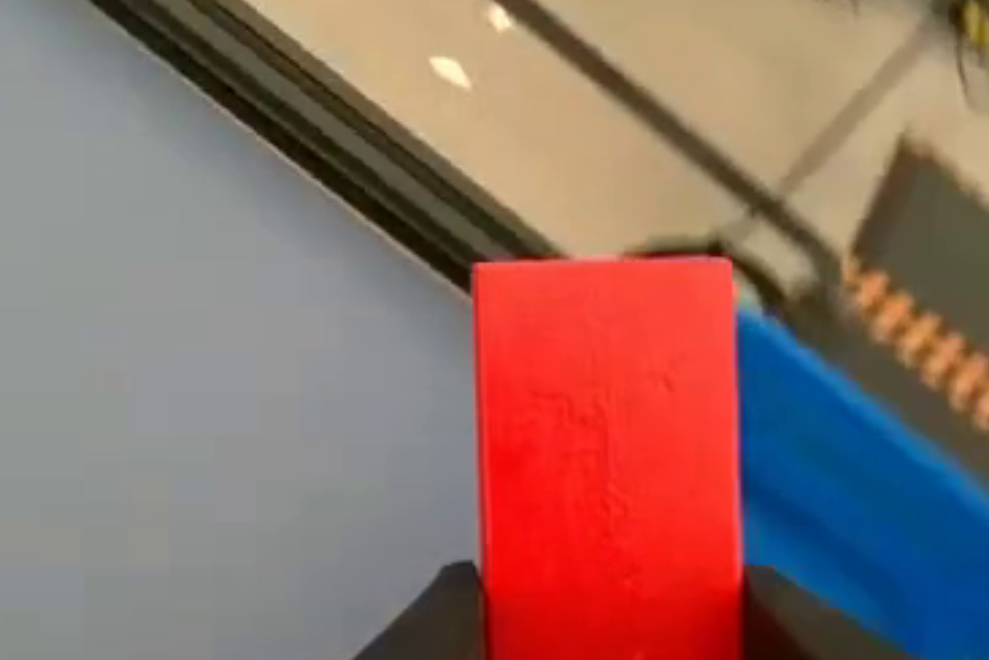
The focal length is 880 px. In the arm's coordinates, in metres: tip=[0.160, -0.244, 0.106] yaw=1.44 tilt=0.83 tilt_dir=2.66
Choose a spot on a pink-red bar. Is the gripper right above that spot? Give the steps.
Pink-red bar: pixel (603, 447)
Spot straight below the gripper: (604, 598)
Offset right in the image ~ -0.009 m
Offset up in the image ~ 0.013 m
Image right, in the arm's axes = (cos(yaw), sin(yaw)) = (cos(1.44), sin(1.44)) = (0.130, 0.991)
Image up, in the arm's axes = (-sin(yaw), cos(yaw)) = (-0.991, 0.130)
Move = offset right * image right + offset up * image up = -0.009 * (0.130, 0.991) + 0.013 * (-0.991, 0.130) = (-0.014, -0.007) m
Goal = tip + move = (0.160, -0.244) + (-0.014, -0.007) = (0.146, -0.251) m
Length of the move = sqrt((-0.014)**2 + (-0.007)**2) = 0.016 m
Lined up (within 0.02 m)? 0.016 < 0.02, so yes
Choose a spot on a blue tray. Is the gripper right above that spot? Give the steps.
Blue tray: pixel (882, 555)
Spot straight below the gripper: (604, 598)
Offset right in the image ~ 0.125 m
Offset up in the image ~ 0.042 m
Image right, in the arm's axes = (cos(yaw), sin(yaw)) = (cos(1.44), sin(1.44)) = (0.130, 0.991)
Image up, in the arm's axes = (-sin(yaw), cos(yaw)) = (-0.991, 0.130)
Move = offset right * image right + offset up * image up = 0.125 * (0.130, 0.991) + 0.042 * (-0.991, 0.130) = (-0.025, 0.129) m
Goal = tip + move = (0.160, -0.244) + (-0.025, 0.129) = (0.135, -0.115) m
Length of the move = sqrt((-0.025)**2 + 0.129**2) = 0.131 m
Lined up (within 0.02 m)? 0.131 >= 0.02, so no
